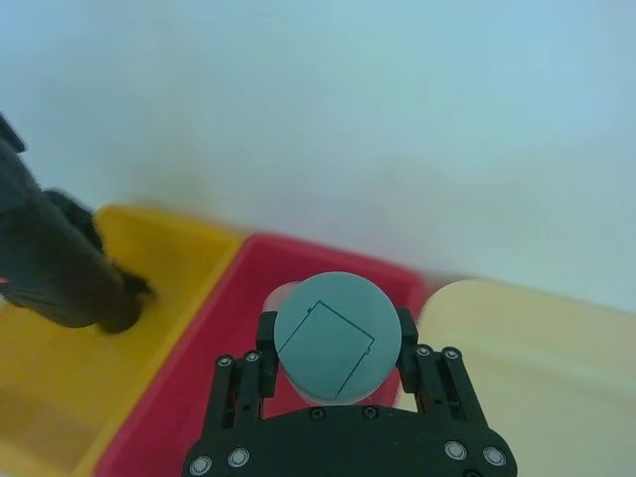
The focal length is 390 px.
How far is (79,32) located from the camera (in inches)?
12.68

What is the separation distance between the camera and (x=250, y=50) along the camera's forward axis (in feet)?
0.917

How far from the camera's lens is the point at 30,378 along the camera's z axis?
1.235ft

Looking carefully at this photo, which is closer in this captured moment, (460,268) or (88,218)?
(88,218)

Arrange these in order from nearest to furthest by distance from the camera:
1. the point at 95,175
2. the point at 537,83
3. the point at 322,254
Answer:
the point at 537,83, the point at 322,254, the point at 95,175

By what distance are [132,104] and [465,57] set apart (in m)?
0.292

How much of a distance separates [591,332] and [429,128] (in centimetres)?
23.1

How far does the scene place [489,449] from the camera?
0.318 feet

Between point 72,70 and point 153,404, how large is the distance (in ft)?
1.006

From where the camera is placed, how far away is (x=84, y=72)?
0.352 metres

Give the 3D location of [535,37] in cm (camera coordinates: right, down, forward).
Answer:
(11.7, -11.0, 21.0)

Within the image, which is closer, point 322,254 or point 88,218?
point 88,218

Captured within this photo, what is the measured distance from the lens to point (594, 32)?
198 mm

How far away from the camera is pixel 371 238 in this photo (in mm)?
373

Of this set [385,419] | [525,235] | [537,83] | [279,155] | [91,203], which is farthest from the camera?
[91,203]

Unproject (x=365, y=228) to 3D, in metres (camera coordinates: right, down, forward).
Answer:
(0.042, -0.010, 0.366)

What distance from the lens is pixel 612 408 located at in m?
0.342

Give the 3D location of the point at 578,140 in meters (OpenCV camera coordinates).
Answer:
(0.160, -0.061, 0.239)

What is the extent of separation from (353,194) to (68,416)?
0.328 m

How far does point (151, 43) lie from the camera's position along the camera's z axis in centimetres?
30.5

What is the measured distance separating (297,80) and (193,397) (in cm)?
28.1

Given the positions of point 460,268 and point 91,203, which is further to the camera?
point 91,203

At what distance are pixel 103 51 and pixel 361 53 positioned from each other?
0.742 ft
